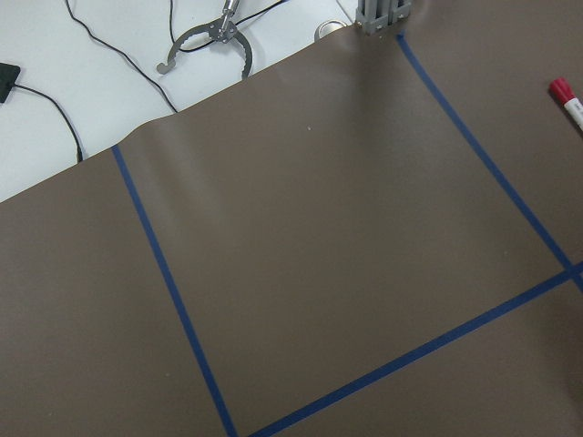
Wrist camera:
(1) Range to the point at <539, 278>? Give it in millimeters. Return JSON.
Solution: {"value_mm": 452}
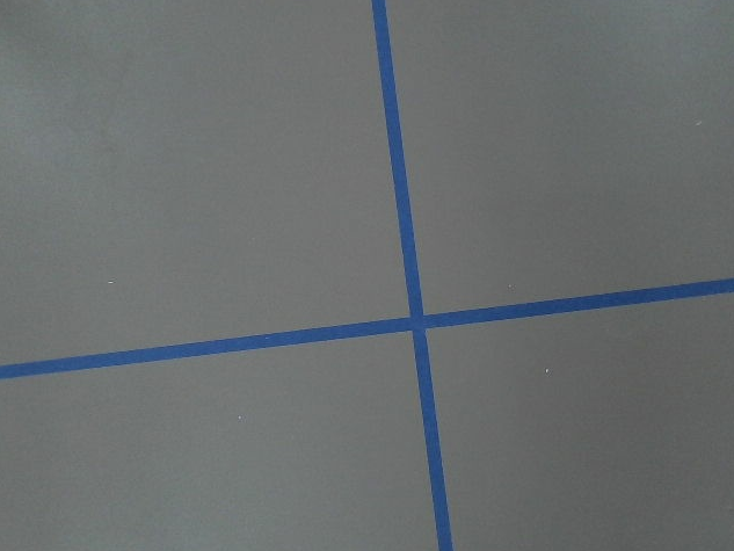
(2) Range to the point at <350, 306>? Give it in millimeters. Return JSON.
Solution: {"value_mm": 409}
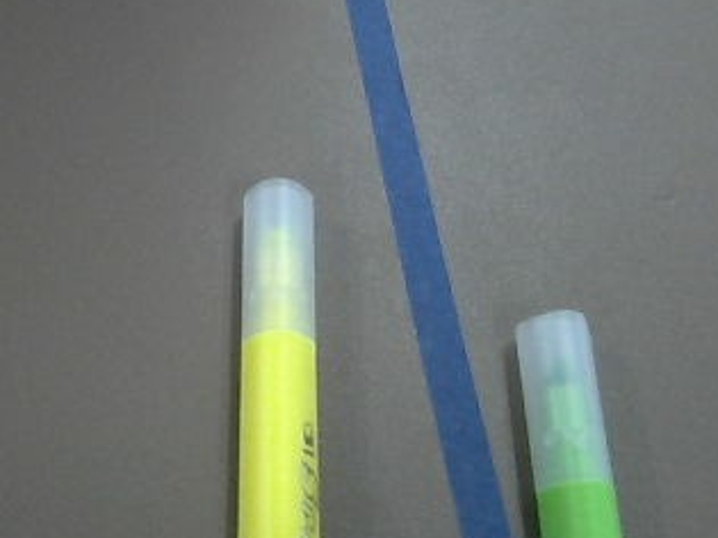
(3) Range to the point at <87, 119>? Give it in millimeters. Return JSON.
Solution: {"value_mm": 243}
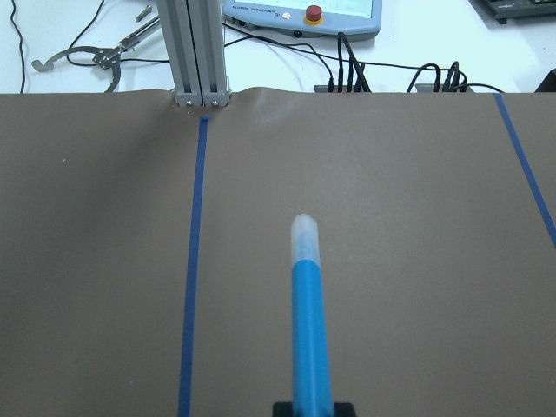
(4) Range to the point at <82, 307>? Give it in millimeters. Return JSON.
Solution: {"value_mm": 389}
